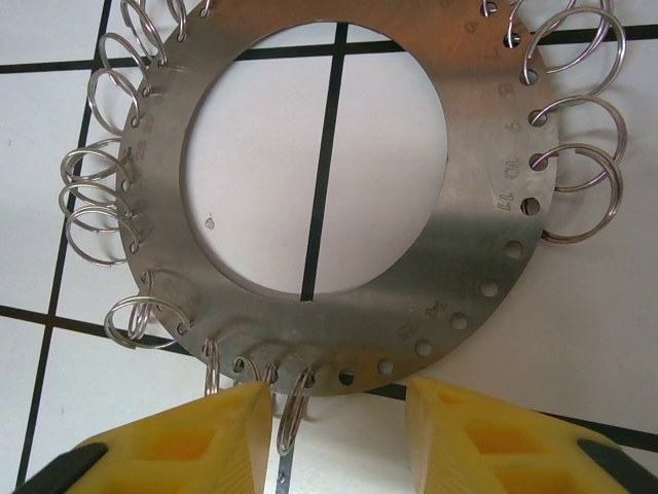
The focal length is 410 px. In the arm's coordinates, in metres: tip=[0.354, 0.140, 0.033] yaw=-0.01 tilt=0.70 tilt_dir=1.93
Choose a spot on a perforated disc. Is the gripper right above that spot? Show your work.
Perforated disc: at (385, 329)
Where the gripper would land: (357, 388)
Gap right in the image: about 0.008 m
Gap up in the image: about 0.016 m
Image right, in the arm's axes = (cos(yaw), sin(yaw)) = (cos(-0.01), sin(-0.01)) = (1.000, -0.010)
Image up, in the arm's axes = (-sin(yaw), cos(yaw)) = (0.010, 1.000)
Move = gap right * image right + gap up * image up = 0.008 * (1.000, -0.010) + 0.016 * (0.010, 1.000) = (0.008, 0.016) m
Goal = tip + move = (0.354, 0.140) + (0.008, 0.016) = (0.362, 0.156) m
Length of the move = sqrt(0.008^2 + 0.016^2) = 0.018 m
Lined up (within 0.02 m)? 0.018 < 0.02, so yes
